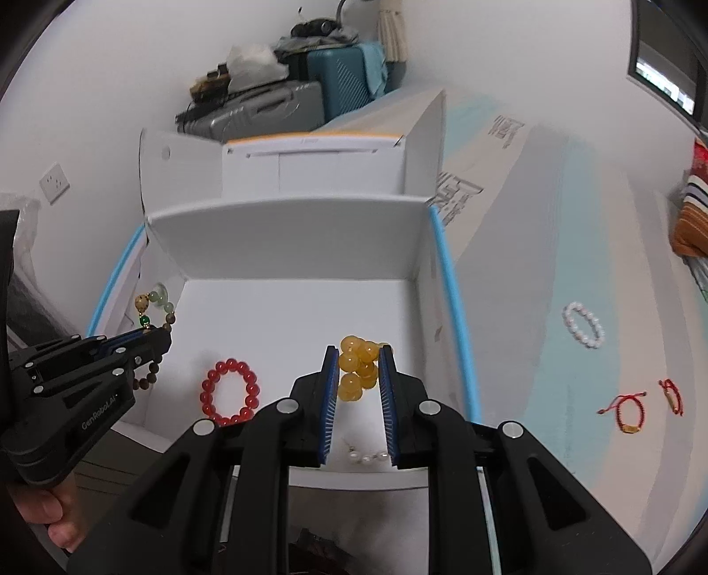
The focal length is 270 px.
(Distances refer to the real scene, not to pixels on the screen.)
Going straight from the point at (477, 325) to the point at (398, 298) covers 0.100 metres.
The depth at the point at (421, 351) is 0.281 metres.
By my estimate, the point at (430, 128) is 0.261 metres from the camera.
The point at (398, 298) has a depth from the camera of 0.322 metres.
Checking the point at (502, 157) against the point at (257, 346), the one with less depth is the point at (257, 346).
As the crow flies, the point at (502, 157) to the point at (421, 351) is 0.631 metres.
